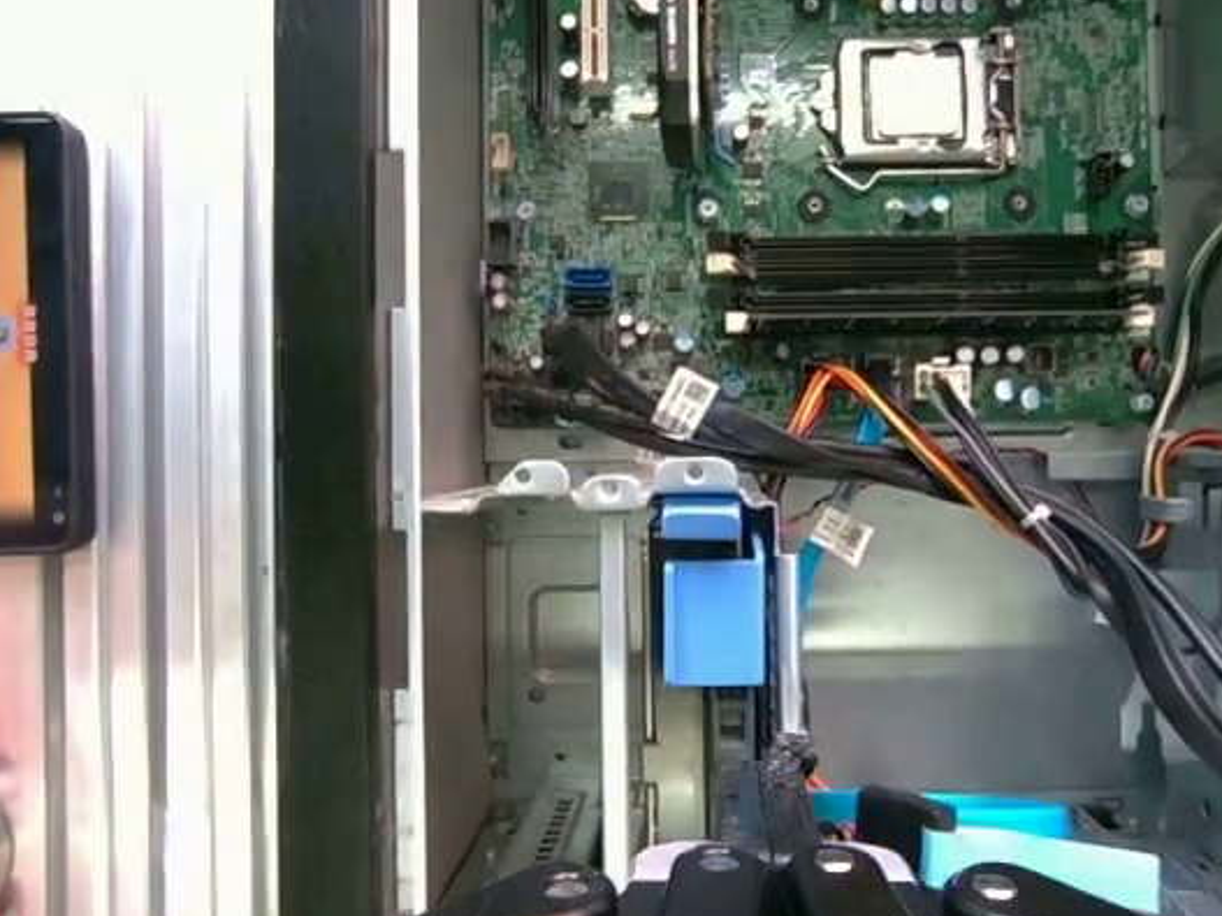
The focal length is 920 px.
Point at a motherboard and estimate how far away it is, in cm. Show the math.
Location: (819, 114)
Endpoints: (490, 149), (1151, 149)
Size in pixels = 1151 - 490 = 661 px
Real size ≈ 24.3 cm
Depth = focal length × real size / size in pixels = 920 × 24.3 / 661 = 33.8 cm
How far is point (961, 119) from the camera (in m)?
0.331
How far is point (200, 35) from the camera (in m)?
0.355
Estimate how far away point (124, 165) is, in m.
0.353
